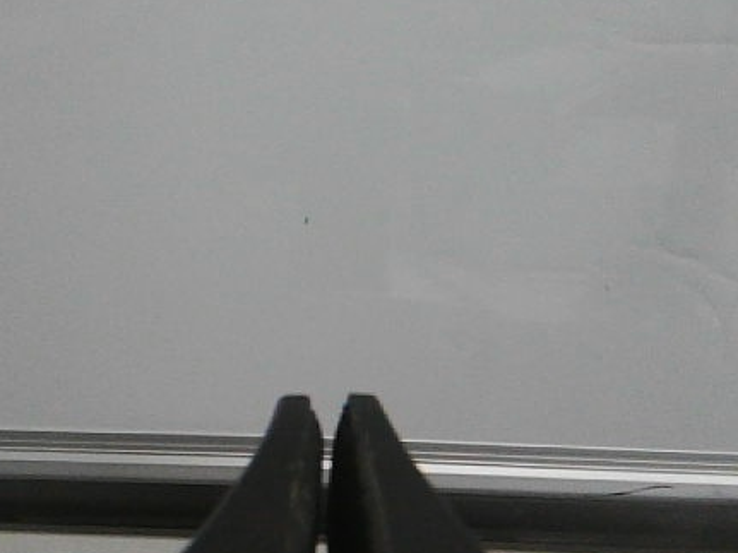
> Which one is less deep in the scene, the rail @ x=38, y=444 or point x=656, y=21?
point x=656, y=21
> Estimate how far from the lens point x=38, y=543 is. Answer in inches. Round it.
13 inches
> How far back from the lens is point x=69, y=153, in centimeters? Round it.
27 centimeters
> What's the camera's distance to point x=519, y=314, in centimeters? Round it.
29 centimeters
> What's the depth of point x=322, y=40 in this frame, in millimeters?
253 millimeters
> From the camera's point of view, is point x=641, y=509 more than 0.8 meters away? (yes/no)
no
